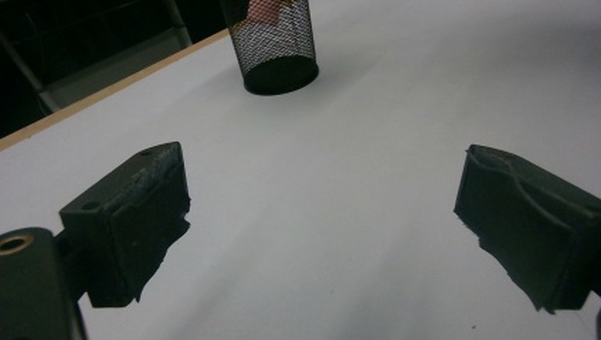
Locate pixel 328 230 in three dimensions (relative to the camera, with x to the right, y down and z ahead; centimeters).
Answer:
(1.6, 3.4, 17.5)

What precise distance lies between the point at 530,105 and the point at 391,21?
0.832 feet

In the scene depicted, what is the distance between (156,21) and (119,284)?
6.293 feet

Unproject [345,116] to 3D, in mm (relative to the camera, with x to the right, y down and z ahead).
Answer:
(38, -45, 262)

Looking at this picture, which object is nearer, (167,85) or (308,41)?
(308,41)

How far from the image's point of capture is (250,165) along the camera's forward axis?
233mm

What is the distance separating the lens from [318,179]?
20.9 cm

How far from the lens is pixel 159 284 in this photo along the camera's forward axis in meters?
0.166

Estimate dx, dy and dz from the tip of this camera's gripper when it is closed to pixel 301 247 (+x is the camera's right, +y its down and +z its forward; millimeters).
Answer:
(-10, 41, 58)

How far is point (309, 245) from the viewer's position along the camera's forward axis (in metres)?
0.169

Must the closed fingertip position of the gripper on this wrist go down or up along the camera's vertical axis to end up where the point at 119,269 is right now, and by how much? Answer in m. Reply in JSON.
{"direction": "down", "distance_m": 0.019}

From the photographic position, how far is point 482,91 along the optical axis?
0.258 m

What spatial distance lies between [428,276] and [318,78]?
237mm

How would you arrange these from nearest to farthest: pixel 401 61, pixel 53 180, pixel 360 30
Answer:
1. pixel 53 180
2. pixel 401 61
3. pixel 360 30

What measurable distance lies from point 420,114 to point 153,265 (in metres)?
0.228

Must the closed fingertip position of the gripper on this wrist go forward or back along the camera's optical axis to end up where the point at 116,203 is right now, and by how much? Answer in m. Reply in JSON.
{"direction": "back", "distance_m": 0.047}

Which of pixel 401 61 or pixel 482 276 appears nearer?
pixel 482 276

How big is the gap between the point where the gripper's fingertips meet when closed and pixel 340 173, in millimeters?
99

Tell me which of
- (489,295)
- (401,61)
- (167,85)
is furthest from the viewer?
(167,85)

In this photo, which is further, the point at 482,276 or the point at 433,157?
the point at 433,157

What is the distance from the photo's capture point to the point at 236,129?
276 millimetres

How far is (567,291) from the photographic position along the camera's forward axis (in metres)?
0.063

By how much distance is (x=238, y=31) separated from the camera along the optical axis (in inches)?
11.16

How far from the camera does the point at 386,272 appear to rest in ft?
0.491

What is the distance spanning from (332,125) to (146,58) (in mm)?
1736

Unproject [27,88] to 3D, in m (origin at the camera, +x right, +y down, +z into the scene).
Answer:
(-1.153, -0.345, 1.289)

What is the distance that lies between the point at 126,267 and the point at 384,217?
0.455 ft
